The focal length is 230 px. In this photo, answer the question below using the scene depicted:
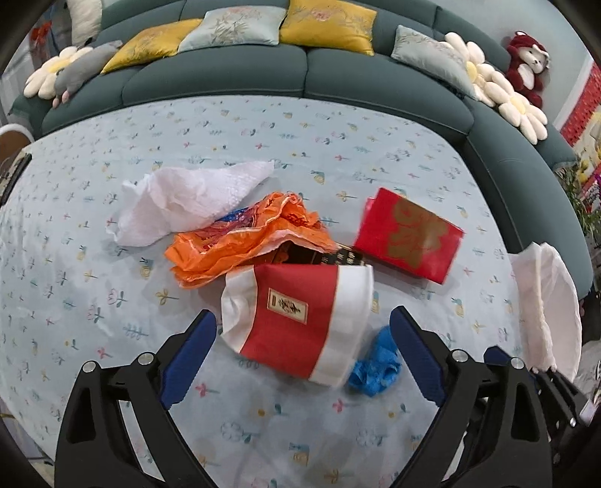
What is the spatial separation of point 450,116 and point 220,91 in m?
0.83

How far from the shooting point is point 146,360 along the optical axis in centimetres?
6.4

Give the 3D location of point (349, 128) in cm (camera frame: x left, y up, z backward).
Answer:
(-7.0, 16.6, -30.1)

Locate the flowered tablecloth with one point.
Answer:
(94,300)

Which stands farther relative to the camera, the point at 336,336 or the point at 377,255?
the point at 377,255

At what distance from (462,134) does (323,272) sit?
97.2 centimetres

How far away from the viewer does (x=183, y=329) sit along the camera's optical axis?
14.8 cm

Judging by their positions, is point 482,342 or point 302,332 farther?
point 482,342

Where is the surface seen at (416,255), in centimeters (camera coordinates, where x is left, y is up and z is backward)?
(-9.3, -0.9, -17.2)

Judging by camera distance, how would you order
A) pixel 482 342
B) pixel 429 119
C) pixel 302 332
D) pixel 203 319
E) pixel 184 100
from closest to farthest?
pixel 203 319
pixel 302 332
pixel 482 342
pixel 184 100
pixel 429 119

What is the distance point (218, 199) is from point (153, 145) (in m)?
0.18

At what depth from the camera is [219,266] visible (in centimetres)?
12.8

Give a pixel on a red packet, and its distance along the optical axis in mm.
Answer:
(409,233), 171 mm

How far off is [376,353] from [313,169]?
0.19m

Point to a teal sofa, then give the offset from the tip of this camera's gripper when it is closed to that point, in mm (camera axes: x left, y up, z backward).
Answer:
(300, 75), offset (2, 577, -473)

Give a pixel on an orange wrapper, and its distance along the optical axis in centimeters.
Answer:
[240,240], 12.6 centimeters

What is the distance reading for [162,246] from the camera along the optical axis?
0.589 feet

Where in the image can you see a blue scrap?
(375,360)

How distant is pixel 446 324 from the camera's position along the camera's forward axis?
173 millimetres

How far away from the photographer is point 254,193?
8.64 inches

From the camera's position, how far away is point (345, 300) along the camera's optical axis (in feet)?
0.38

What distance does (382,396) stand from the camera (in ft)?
0.46
